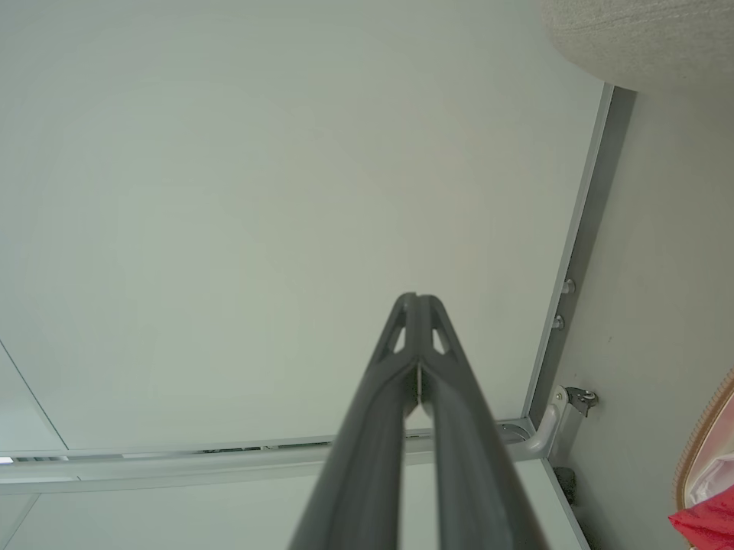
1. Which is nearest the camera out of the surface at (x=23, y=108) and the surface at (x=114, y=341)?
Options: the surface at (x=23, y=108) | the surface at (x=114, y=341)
the surface at (x=23, y=108)
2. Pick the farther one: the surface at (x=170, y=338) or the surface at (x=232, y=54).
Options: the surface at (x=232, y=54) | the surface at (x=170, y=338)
the surface at (x=170, y=338)
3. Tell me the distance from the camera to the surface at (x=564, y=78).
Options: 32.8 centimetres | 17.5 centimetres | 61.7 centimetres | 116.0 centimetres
61.7 centimetres
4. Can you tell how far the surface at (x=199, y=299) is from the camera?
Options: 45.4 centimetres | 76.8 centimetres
76.8 centimetres
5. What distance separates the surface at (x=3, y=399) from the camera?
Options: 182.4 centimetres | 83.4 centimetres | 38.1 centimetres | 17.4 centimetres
83.4 centimetres
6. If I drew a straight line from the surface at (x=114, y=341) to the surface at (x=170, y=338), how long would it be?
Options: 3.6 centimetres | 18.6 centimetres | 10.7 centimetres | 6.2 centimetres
10.7 centimetres
